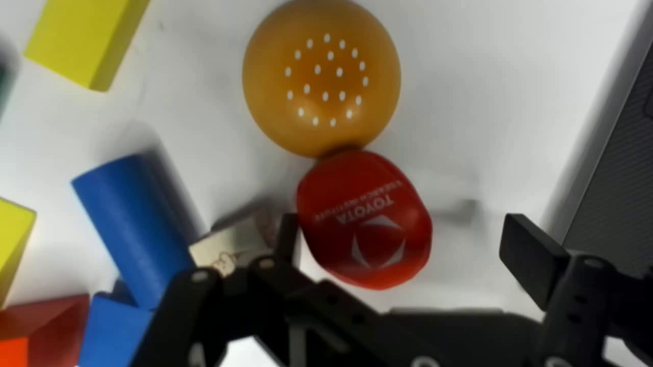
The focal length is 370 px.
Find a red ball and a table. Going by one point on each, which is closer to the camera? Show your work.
Red ball: pixel (365, 219), depth ≈ 14.3 cm
Table: pixel (485, 102), depth ≈ 18.1 cm
Comparison: 14.3 < 18.1
Closer to the camera: red ball
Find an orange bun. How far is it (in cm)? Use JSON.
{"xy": [321, 77], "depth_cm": 14.8}
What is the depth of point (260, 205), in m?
0.178
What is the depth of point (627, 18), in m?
0.177
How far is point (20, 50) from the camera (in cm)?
15.9
